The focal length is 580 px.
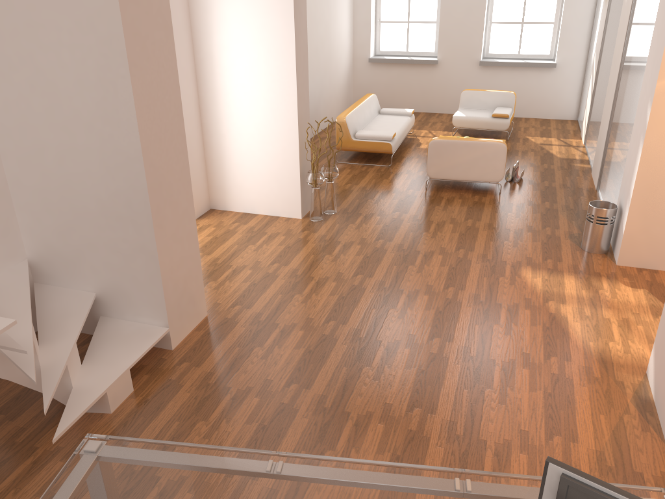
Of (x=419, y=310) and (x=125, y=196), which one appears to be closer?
(x=125, y=196)

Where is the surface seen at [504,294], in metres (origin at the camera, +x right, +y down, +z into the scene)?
(1.43, 0.37, 4.78)

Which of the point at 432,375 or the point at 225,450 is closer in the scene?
the point at 225,450

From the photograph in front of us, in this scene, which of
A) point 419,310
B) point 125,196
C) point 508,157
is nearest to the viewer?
point 125,196

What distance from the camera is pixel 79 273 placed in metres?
4.07

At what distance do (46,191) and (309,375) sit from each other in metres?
2.14

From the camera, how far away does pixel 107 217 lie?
3782 millimetres

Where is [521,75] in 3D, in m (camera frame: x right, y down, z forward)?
(3.47, -3.18, 10.55)

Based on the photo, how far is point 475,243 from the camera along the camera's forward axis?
18.7 feet

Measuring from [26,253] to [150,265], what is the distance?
1.04 metres

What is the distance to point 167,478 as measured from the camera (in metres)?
2.08

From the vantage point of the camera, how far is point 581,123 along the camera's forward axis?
9.87 metres

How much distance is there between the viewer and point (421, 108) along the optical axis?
11344 millimetres

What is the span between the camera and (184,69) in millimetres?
5805

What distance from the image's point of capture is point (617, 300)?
4658 millimetres

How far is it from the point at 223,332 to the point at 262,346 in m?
0.36

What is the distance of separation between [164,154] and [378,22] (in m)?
8.68

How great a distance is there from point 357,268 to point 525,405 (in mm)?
2104

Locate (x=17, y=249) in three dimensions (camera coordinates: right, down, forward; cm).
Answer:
(-223, 0, 407)

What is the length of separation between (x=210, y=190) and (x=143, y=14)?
10.8 feet

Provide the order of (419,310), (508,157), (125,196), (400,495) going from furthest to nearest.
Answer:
1. (508,157)
2. (419,310)
3. (125,196)
4. (400,495)

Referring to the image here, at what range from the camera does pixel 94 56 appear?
131 inches
